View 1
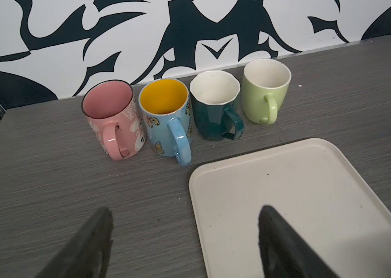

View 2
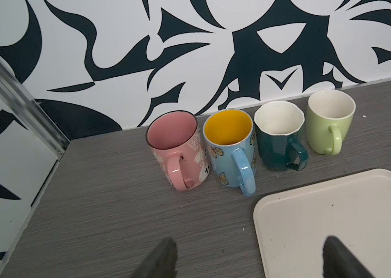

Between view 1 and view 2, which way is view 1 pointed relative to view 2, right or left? right
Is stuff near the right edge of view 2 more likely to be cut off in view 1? no
